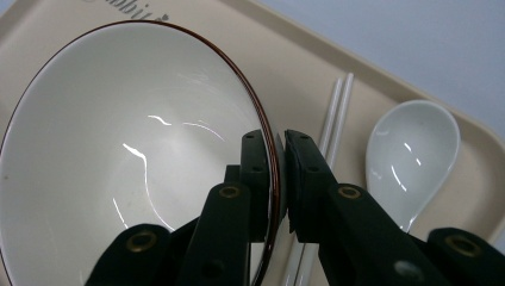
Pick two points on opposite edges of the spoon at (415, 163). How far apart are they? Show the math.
True size ≈ 4.3 cm
Edges: (373, 132), (442, 183)
Apparent size = √((442 − 373)² + (183 − 132)²) = 86 px
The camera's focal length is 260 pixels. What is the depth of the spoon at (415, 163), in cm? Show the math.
Depth = focal length × true size / apparent size = 260 × 4.3 / 86 = 13.0 cm
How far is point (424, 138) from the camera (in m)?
0.134
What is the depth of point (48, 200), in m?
0.151
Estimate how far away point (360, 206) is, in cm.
6.5
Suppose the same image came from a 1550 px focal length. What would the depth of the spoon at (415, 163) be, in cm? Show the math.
Depth = focal length × true size / apparent size = 1550 × 4.3 / 86 = 77.5 cm
